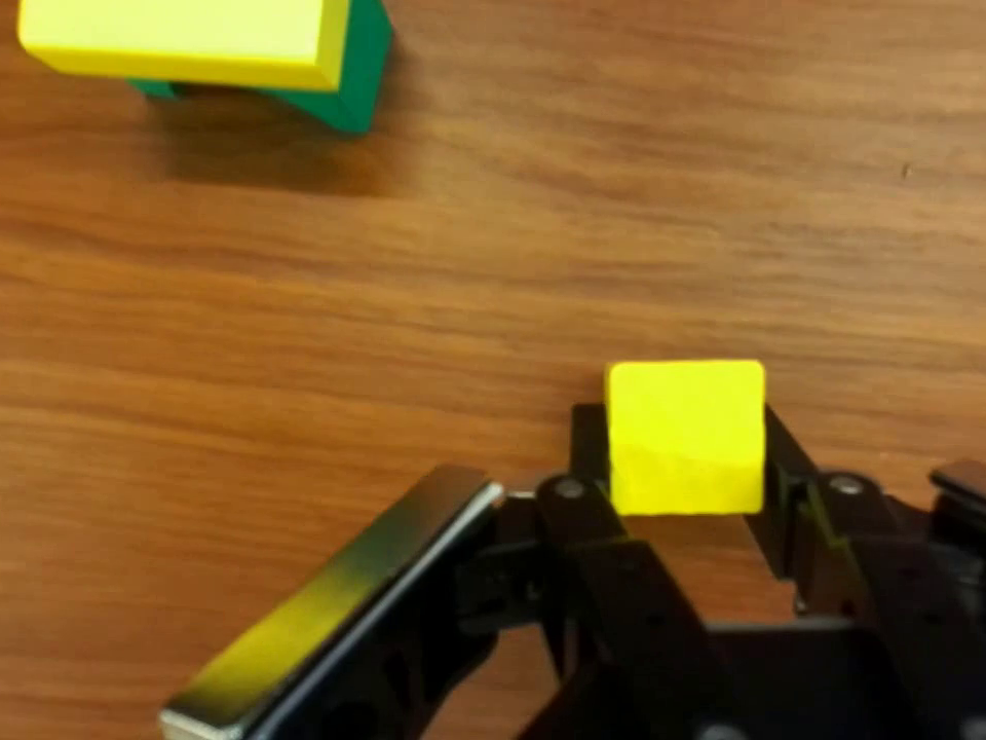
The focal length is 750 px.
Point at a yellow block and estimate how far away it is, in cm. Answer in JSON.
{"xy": [173, 32], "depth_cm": 15.3}
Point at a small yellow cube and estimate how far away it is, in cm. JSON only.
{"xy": [685, 437], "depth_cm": 15.2}
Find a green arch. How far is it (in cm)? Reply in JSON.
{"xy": [366, 82], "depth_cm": 19.0}
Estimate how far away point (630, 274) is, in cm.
19.4
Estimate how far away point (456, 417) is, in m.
0.195
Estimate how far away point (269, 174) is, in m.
0.201
